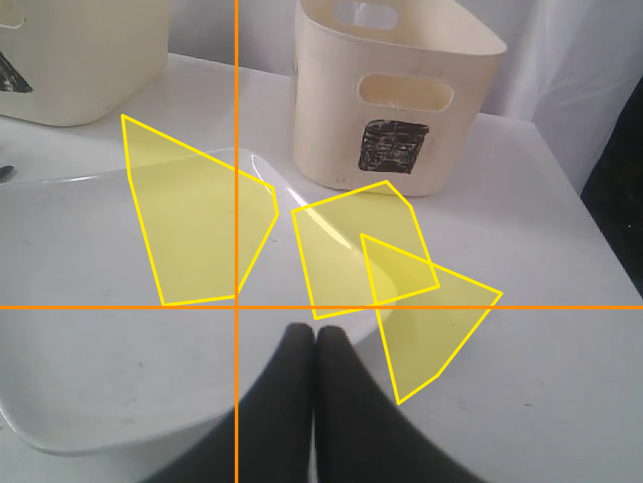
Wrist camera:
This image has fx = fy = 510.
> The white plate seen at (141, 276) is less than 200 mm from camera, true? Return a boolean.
False
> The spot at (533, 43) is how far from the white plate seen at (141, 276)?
Close to 627 mm.
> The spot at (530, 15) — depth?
705 mm or so.
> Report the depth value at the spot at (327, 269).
400 mm.
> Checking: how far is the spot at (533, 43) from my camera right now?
Depth: 717 mm.
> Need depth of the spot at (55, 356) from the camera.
Somewhere near 307 mm.
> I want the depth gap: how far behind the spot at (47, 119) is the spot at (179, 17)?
It's 226 mm deeper.
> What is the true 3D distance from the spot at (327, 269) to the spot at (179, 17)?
About 516 mm.
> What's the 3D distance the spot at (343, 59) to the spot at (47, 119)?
I get 305 mm.
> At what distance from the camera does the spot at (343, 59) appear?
Roughly 391 mm from the viewpoint.
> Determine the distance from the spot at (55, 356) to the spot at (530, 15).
707 mm or so.
